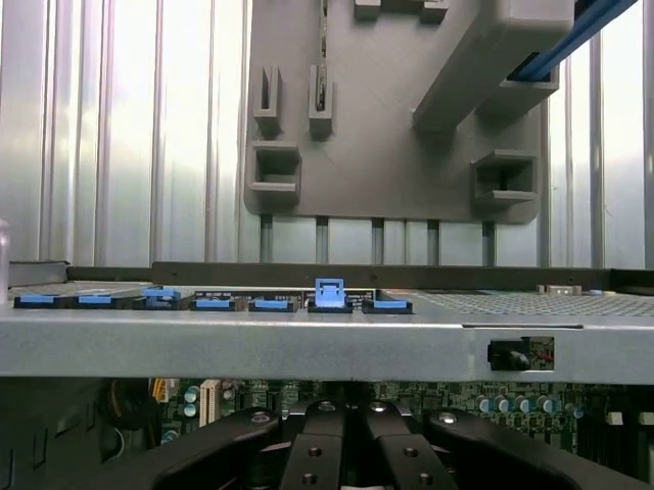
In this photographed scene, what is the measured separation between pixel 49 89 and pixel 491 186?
0.32 meters

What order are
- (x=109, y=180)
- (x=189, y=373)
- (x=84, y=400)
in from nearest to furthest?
(x=189, y=373)
(x=84, y=400)
(x=109, y=180)

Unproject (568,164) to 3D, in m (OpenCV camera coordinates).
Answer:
(0.178, -0.062, 0.292)

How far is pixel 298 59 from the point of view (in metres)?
0.28

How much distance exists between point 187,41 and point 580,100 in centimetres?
29.2

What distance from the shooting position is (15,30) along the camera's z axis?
0.28 metres

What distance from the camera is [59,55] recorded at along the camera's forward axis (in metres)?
0.28

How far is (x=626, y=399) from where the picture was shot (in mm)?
259

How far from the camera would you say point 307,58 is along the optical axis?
0.28 m

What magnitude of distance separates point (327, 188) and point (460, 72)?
115mm

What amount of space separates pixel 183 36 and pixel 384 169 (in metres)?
0.18

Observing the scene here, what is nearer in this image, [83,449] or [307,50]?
[83,449]

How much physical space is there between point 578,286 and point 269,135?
0.23 metres

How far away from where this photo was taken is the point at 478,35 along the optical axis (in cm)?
17.0

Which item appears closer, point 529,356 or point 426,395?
point 529,356

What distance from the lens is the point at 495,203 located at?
10.45 inches

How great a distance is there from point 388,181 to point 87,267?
218 millimetres

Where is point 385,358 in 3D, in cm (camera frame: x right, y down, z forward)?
(1.7, 3.2, 11.6)

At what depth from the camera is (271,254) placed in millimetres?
285

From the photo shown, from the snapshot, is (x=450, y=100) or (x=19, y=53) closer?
(x=450, y=100)

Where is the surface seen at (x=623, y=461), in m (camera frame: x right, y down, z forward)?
(0.194, 0.139, 0.260)

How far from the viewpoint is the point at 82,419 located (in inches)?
7.50

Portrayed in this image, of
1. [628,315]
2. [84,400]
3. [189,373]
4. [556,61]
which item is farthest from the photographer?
[556,61]
